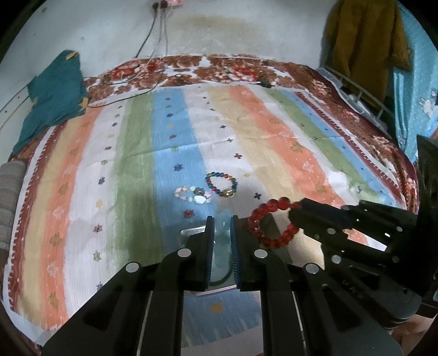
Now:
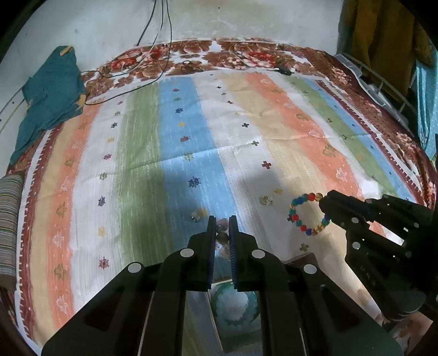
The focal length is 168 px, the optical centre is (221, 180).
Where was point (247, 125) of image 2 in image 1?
[224, 127]
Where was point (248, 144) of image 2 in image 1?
[224, 141]
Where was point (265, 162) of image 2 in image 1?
[237, 154]
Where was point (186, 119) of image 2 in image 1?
[175, 122]
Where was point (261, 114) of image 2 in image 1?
[238, 119]
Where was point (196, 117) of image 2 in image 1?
[183, 120]
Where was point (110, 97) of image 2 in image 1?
[110, 102]
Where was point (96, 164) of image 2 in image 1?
[98, 154]
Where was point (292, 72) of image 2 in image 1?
[272, 85]
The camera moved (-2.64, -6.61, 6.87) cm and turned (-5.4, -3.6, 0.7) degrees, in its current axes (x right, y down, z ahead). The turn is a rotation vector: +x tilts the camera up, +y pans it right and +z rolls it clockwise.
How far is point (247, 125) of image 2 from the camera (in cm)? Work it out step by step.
In image 1: (224, 127)
Lens distortion: small
With the camera's turn undone = (224, 127) rotated by (5.4, 3.6, -0.7) degrees = (234, 109)
Parallax in y = 109 - 125 = -16 px
Pixels from centre = 109 - 180 = -71 px
Depth = (focal length · move down - pixels from centre · move ahead) / parallax = (168 · (-6.61) - (-71) · 6.87) / (-16) = (-1110.48 - (-487.77)) / (-16) = -622.71 / (-16) = 38.9 cm
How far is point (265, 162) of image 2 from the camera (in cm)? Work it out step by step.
In image 1: (237, 154)
Lens distortion: small
With the camera's turn undone = (237, 154) rotated by (5.4, 3.6, -0.7) degrees = (248, 137)
Parallax in y = 137 - 162 = -25 px
Pixels from centre = 137 - 180 = -43 px
Depth = (focal length · move down - pixels from centre · move ahead) / parallax = (168 · (-6.61) - (-43) · 6.87) / (-25) = (-1110.48 - (-295.41)) / (-25) = -815.07 / (-25) = 32.6 cm
